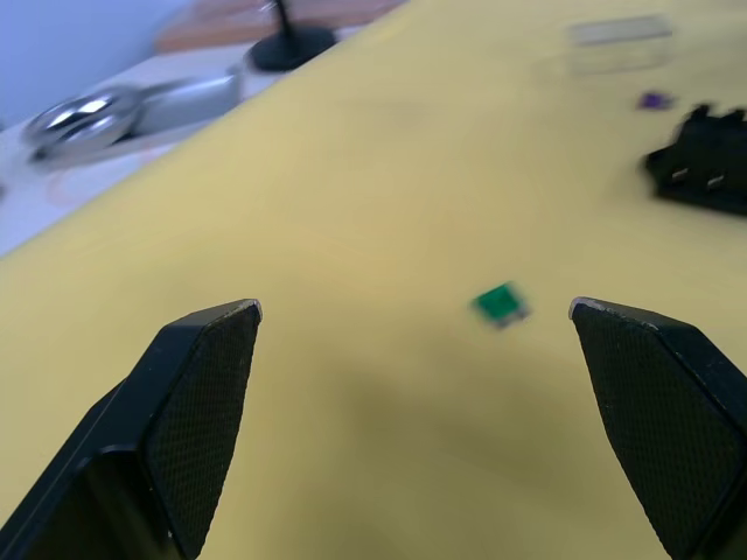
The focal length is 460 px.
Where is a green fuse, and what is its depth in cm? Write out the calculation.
Location: (503, 303)
Opposite edges: (482, 316), (521, 296)
Apparent size = √((521 - 482)² + (316 - 296)²) = 44 px
True size ≈ 2.0 cm
Distance = focal length × true size / apparent size = 460 × 2.0 / 44 = 20.9 cm
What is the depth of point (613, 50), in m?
0.347
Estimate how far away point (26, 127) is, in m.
0.513
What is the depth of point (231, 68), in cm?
56.9
